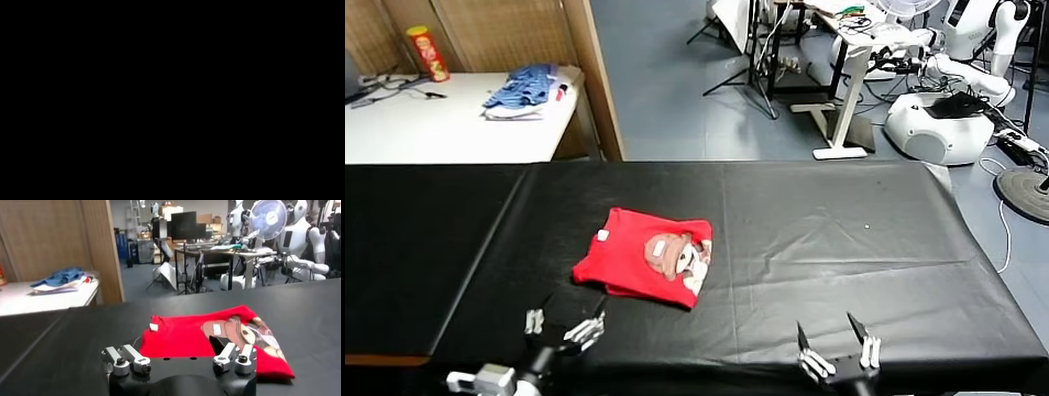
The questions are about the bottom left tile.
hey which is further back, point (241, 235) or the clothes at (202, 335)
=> point (241, 235)
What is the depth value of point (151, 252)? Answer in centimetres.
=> ~607.9 centimetres
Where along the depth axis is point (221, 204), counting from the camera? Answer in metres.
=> ~6.073 metres
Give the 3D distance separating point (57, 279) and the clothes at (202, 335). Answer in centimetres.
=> ~84.6 centimetres
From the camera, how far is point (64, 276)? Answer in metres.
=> ~0.897 metres
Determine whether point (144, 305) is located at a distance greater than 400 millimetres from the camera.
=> yes
